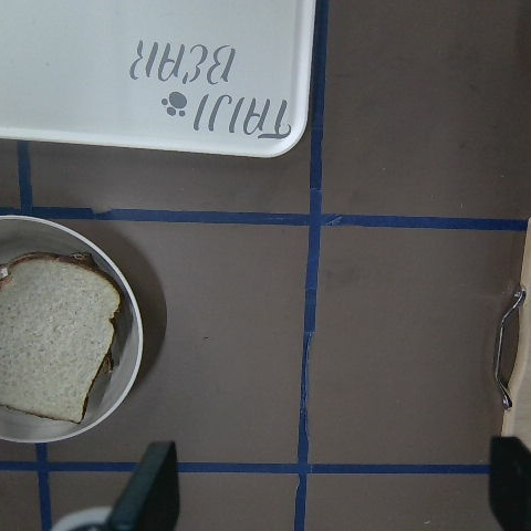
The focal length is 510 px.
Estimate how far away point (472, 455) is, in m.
0.495
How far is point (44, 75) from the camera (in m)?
0.414
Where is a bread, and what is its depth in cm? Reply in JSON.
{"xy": [35, 349], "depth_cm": 43.6}
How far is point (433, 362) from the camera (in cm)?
47.6
